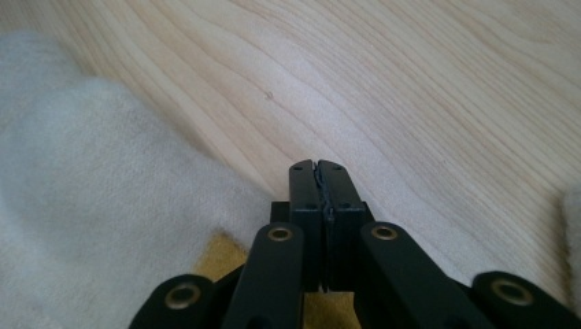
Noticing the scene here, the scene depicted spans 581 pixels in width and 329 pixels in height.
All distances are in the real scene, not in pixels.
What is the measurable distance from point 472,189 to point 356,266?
0.071 m

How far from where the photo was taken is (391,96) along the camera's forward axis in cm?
13.0

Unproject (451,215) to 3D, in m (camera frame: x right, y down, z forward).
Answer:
(0.061, 0.019, 0.112)

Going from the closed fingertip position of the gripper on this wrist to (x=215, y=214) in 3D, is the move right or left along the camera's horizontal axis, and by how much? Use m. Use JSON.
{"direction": "left", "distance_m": 0.037}

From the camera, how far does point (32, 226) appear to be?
104 millimetres

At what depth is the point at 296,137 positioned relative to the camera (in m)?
0.124

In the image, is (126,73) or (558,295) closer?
(558,295)

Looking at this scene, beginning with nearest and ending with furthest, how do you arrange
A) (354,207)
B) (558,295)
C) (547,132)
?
1. (354,207)
2. (558,295)
3. (547,132)

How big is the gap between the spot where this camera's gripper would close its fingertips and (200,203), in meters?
0.044

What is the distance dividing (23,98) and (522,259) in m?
0.195

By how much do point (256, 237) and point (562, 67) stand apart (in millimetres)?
158

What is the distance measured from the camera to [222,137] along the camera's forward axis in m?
0.124

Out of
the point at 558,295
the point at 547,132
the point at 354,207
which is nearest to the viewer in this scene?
the point at 354,207

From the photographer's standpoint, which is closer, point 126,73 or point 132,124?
point 132,124

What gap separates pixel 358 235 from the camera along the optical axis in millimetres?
71

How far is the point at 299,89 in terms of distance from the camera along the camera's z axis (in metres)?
0.132

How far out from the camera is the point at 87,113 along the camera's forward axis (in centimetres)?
11.0

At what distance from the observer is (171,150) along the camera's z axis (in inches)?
4.65

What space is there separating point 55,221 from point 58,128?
0.033 m

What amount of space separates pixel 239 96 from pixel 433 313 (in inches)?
4.30

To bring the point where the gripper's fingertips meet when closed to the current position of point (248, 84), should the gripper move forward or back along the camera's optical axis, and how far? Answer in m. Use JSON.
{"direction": "forward", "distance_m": 0.021}

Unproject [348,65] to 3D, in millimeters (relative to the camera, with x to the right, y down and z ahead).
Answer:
(27, -45, 136)

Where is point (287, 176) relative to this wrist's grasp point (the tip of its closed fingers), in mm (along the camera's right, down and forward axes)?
(-10, -2, 5)

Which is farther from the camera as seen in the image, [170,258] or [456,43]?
[456,43]

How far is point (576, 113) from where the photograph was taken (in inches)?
4.96

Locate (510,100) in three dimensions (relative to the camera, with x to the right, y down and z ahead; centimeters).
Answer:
(9.6, -2.8, 12.8)

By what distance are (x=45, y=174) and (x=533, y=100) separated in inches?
7.70
